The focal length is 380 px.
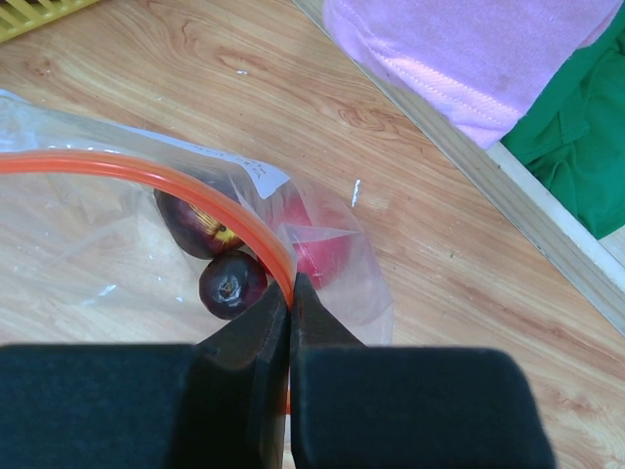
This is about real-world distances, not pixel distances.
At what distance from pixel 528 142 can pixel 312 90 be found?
0.645ft

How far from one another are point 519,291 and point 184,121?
0.354 metres

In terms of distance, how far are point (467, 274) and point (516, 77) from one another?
0.820 ft

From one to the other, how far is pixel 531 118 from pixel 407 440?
353 mm

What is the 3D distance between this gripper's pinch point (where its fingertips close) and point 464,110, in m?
0.101

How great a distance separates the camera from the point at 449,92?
0.513 ft

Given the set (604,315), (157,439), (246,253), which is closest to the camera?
(157,439)

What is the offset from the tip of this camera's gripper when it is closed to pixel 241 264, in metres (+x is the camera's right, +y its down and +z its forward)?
(-0.043, 0.004, 0.128)

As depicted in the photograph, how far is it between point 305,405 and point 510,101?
155 mm

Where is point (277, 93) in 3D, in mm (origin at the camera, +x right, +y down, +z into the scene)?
(-30, -131, 359)

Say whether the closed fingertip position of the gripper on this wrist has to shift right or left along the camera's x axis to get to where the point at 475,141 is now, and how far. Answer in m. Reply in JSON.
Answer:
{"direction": "right", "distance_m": 0.079}

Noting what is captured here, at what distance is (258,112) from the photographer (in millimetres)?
357

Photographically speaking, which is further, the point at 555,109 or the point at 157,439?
the point at 555,109

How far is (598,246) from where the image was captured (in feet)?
1.016

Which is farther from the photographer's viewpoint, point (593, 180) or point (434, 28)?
point (593, 180)

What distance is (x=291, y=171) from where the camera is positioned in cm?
35.5

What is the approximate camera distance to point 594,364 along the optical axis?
358mm

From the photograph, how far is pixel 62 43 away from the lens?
0.351m

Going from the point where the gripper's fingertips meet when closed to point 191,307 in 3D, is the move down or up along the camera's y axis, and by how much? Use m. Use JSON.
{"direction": "down", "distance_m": 0.048}

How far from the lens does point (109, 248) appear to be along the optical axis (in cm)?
34.1

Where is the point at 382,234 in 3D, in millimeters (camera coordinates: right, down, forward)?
(68, 2, 355)

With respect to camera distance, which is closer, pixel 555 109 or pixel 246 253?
pixel 246 253

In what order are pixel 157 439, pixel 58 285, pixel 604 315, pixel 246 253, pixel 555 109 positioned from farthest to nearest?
pixel 604 315, pixel 58 285, pixel 555 109, pixel 246 253, pixel 157 439

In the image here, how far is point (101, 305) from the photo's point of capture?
1.104ft

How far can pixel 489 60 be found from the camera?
0.449ft

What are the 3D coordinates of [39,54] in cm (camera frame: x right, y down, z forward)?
(-25.1, -16.5, 34.9)

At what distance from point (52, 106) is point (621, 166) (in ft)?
1.685
